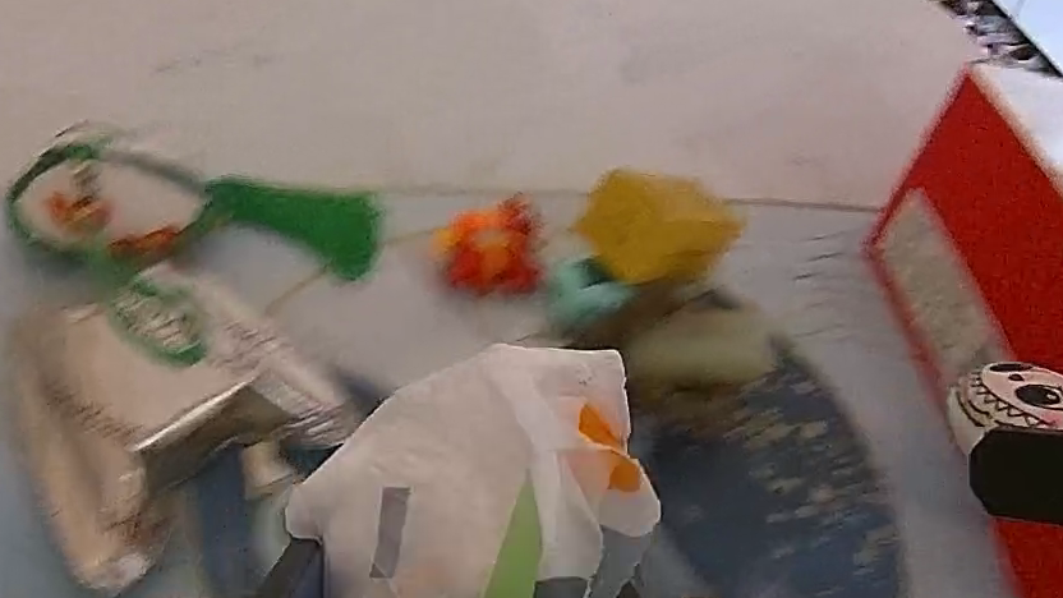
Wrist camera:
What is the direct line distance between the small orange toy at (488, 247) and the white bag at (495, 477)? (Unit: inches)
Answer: 9
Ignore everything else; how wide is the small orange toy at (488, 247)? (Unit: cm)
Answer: 4
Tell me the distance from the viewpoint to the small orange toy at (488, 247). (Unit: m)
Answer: 0.35
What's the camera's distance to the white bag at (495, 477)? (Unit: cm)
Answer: 13
